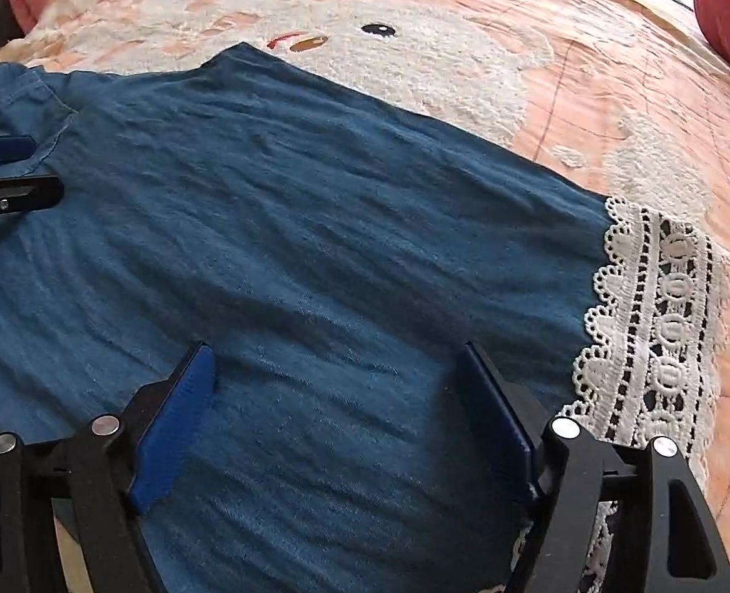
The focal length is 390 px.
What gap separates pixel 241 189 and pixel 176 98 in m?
0.097

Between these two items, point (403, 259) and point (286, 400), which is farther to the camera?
point (403, 259)

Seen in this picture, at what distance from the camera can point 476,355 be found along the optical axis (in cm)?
10.4

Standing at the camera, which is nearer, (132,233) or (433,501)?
(433,501)

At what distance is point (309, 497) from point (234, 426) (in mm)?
28

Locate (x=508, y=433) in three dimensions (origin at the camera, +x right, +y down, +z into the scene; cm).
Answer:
(3.3, 3.2, 8.1)

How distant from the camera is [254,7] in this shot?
11.93 inches

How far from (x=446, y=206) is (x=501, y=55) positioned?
199mm

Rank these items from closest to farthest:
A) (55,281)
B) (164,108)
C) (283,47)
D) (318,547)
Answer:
(318,547) → (55,281) → (164,108) → (283,47)

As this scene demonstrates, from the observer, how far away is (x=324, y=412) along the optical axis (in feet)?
0.324

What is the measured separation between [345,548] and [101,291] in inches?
4.59

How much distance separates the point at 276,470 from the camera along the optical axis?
0.299 ft

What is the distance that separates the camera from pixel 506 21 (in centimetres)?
28.4

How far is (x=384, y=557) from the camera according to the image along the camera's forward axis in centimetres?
8.0

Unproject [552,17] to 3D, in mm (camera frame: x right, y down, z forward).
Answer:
(218, -297, 305)

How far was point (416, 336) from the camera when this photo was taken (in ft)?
0.378

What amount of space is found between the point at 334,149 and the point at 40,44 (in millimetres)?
536

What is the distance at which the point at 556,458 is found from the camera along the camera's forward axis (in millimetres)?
70

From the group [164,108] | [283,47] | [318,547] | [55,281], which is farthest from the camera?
[283,47]

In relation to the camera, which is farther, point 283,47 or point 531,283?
point 283,47

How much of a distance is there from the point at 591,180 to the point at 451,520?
0.175m

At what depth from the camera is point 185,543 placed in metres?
0.080

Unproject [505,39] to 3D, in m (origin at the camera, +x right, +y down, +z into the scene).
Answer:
(0.126, -0.214, 0.261)
